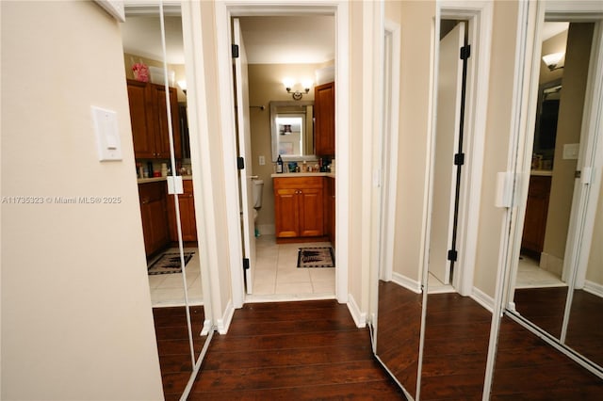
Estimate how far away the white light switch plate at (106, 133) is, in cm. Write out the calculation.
Opposite edges: (103, 108), (110, 161)
Actual size ≈ 13.3 cm
Size in pixels = sqrt((110 - 103)^2 + (161 - 108)^2) = 53 px
Focal length ≈ 240 px
Distance from the camera = focal length * actual size / size in pixels = 240 * 13.3 / 53 = 60.2 cm
